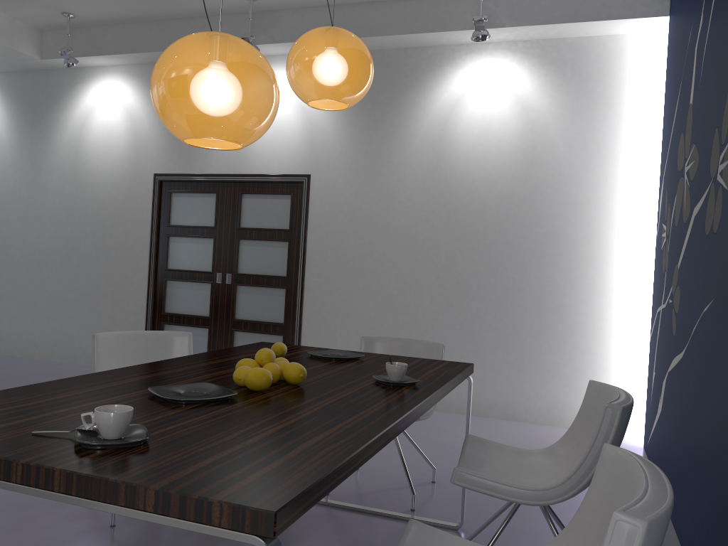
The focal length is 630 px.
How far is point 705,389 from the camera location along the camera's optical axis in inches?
102

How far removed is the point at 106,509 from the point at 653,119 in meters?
4.98

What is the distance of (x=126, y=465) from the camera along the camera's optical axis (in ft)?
4.07

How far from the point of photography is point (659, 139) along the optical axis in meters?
4.95

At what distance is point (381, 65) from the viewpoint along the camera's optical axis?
5709mm

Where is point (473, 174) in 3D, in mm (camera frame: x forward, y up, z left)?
(5424, 847, -945)

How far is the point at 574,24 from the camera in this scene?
4919 millimetres

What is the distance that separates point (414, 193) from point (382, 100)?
907 mm

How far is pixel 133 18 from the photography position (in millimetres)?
6128

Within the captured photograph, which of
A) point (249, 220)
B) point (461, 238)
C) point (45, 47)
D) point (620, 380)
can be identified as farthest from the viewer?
point (45, 47)

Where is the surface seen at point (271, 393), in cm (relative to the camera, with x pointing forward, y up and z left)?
(201, -38, 30)

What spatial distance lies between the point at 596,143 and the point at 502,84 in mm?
922

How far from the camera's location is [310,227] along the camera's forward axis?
5.92 m

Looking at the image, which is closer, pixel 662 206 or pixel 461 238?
pixel 662 206

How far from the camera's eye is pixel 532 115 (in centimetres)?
527

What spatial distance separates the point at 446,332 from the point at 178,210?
9.90ft

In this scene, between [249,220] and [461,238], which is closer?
[461,238]

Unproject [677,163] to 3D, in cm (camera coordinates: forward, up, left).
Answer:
(380, 66, -189)

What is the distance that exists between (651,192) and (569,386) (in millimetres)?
1678

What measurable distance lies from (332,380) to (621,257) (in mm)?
3521

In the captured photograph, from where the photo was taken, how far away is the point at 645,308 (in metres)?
4.96

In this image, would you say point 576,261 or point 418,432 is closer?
point 418,432

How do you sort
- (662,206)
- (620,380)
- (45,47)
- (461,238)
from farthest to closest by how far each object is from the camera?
(45,47) > (461,238) > (620,380) > (662,206)
